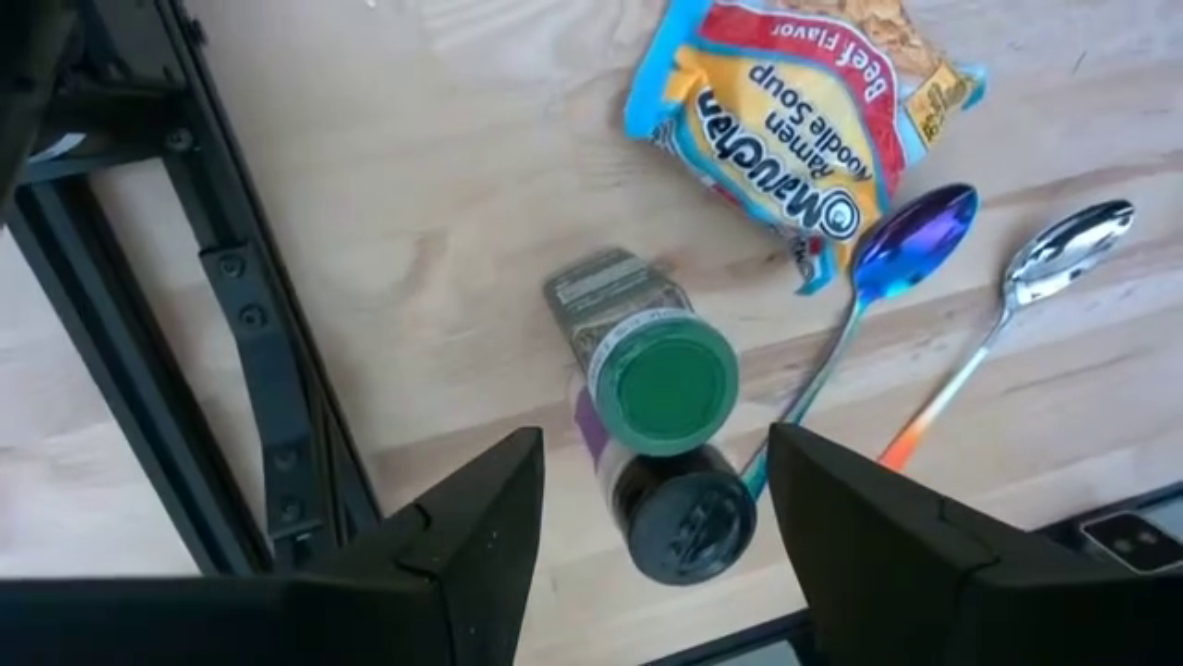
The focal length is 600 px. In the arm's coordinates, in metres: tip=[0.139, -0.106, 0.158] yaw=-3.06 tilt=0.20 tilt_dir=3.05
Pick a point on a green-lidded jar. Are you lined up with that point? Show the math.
Green-lidded jar: pixel (655, 354)
Spot straight below the gripper: (544, 241)
Offset right in the image ≈ 0.020 m
Offset up in the image ≈ -0.011 m
Image right, in the arm's axes = (cos(yaw), sin(yaw)) = (cos(-3.06), sin(-3.06)) = (-0.997, -0.082)
Image up, in the arm's axes = (-sin(yaw), cos(yaw)) = (0.082, -0.997)
Move = offset right · image right + offset up · image up = 0.020 · (-0.997, -0.082) + (-0.011) · (0.082, -0.997) = (-0.021, 0.009) m
Target = tip + move = (0.139, -0.106) + (-0.021, 0.009) = (0.118, -0.097) m
Distance to move = √((-0.021)² + 0.009²) = 0.023 m
Lined up (within 0.02 m)? 0.023 ≥ 0.02, so no
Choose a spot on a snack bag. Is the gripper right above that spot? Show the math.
Snack bag: pixel (799, 93)
Spot straight below the gripper: (544, 241)
Offset right in the image ≈ 0.090 m
Offset up in the image ≈ 0.061 m
Image right, in the arm's axes = (cos(yaw), sin(yaw)) = (cos(-3.06), sin(-3.06)) = (-0.997, -0.082)
Image up, in the arm's axes = (-sin(yaw), cos(yaw)) = (0.082, -0.997)
Move = offset right · image right + offset up · image up = 0.090 · (-0.997, -0.082) + 0.061 · (0.082, -0.997) = (-0.085, -0.068) m
Target = tip + move = (0.139, -0.106) + (-0.085, -0.068) = (0.054, -0.174) m
Distance to move = √((-0.085)² + (-0.068)²) = 0.109 m
Lined up (within 0.02 m)? 0.109 ≥ 0.02, so no
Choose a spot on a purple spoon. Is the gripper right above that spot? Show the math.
Purple spoon: pixel (910, 243)
Spot straight below the gripper: (544, 241)
Offset right in the image ≈ 0.166 m
Offset up in the image ≈ -0.004 m
Image right, in the arm's axes = (cos(yaw), sin(yaw)) = (cos(-3.06), sin(-3.06)) = (-0.997, -0.082)
Image up, in the arm's axes = (-sin(yaw), cos(yaw)) = (0.082, -0.997)
Move = offset right · image right + offset up · image up = 0.166 · (-0.997, -0.082) + (-0.004) · (0.082, -0.997) = (-0.166, -0.010) m
Target = tip + move = (0.139, -0.106) + (-0.166, -0.010) = (-0.027, -0.116) m
Distance to move = √((-0.166)² + (-0.010)²) = 0.166 m
Lined up (within 0.02 m)? 0.166 ≥ 0.02, so no
